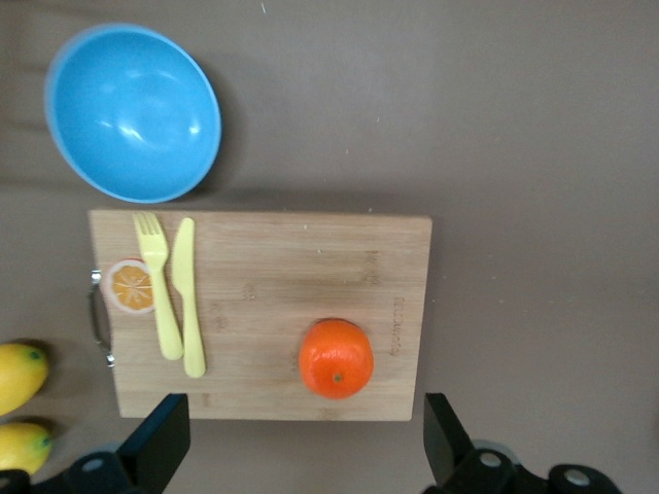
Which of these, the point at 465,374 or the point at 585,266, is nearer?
the point at 585,266

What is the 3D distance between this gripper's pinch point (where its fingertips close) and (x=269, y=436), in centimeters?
35.4

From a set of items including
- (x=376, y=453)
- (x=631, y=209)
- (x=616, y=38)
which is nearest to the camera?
(x=616, y=38)

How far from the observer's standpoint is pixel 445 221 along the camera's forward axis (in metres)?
0.403

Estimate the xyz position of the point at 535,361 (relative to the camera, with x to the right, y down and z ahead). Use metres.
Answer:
(0.232, 0.126, 0.453)

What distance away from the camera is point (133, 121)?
0.353 m

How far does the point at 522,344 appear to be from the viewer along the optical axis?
447mm

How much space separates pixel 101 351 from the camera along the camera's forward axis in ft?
1.427

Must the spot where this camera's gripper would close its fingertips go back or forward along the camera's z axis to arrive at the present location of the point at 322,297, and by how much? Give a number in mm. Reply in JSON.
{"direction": "forward", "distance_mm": 242}

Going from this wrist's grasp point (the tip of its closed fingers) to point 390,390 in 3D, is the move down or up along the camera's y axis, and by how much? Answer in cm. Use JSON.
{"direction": "down", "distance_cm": 9.2}

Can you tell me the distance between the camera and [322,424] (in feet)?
1.544

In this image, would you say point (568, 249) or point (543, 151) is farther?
point (568, 249)

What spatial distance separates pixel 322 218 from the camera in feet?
1.258

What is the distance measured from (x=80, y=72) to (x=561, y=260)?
1.574 feet

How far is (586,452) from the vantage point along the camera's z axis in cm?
49.4

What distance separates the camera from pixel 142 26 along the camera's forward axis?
1.131ft

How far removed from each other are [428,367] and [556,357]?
14.7 cm

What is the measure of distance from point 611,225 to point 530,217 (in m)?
0.087

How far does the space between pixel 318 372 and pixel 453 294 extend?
0.547ft

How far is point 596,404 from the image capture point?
1.553 feet

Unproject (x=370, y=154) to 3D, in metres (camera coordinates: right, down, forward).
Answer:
(0.036, -0.092, 0.382)

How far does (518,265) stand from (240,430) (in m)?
0.367

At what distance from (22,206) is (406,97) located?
38.5 centimetres

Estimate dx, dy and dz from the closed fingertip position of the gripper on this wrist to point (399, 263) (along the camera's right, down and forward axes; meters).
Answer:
(0.076, -0.050, 0.234)

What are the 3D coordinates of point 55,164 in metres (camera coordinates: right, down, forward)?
(-0.264, -0.083, 0.376)

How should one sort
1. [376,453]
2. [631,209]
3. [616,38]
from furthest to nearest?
[376,453] → [631,209] → [616,38]

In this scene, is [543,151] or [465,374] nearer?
[543,151]
